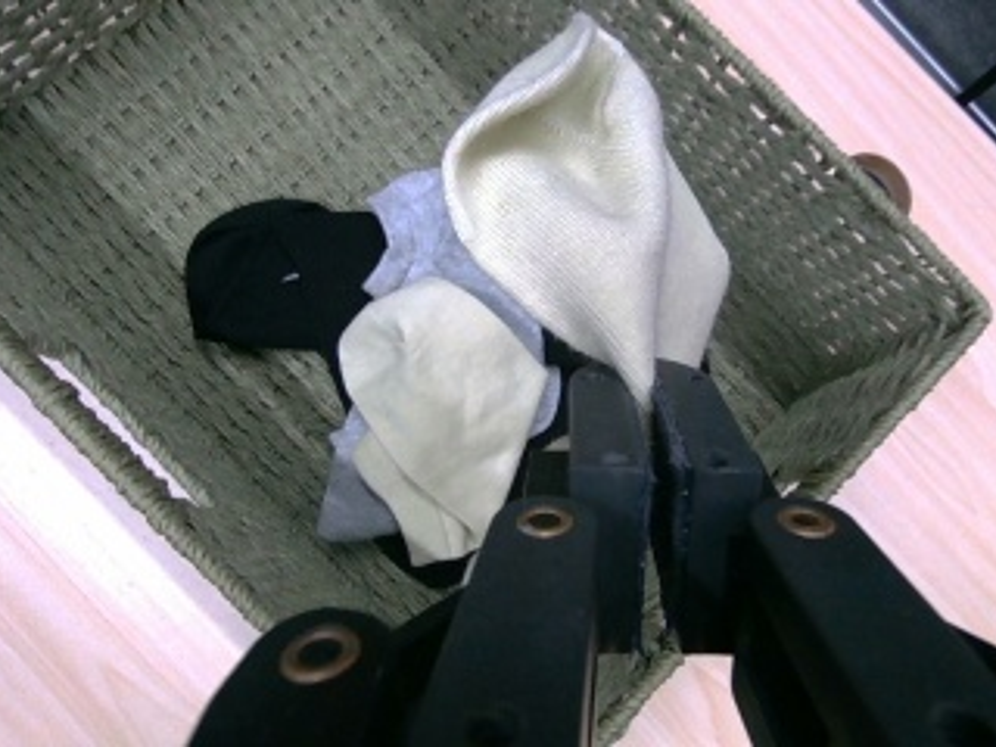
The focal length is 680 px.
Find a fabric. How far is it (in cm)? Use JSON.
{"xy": [577, 216], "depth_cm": 11.7}
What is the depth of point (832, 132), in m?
0.386
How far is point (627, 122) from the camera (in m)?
0.122
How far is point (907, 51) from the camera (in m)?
0.398
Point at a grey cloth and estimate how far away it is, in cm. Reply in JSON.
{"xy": [427, 253], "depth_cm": 31.9}
